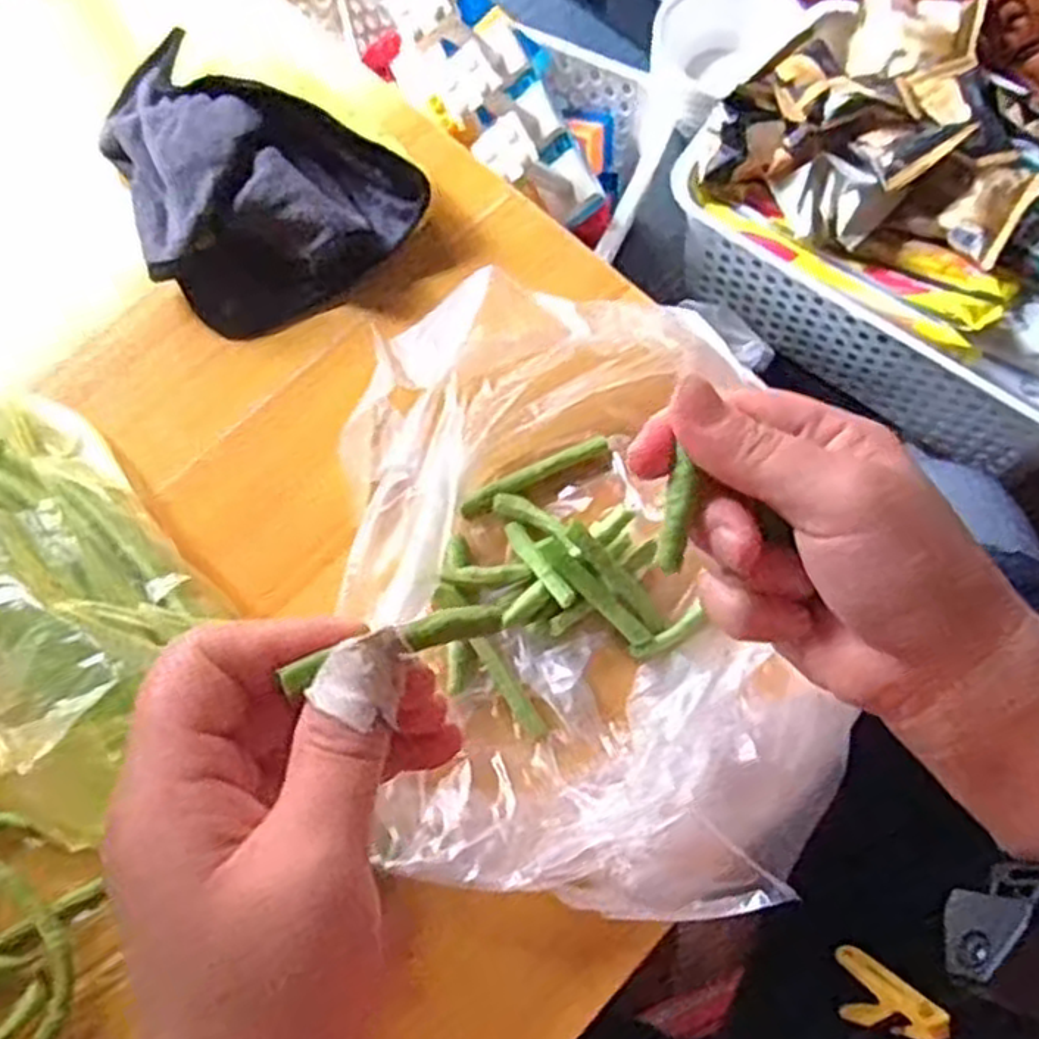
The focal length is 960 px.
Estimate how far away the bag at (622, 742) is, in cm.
40.7
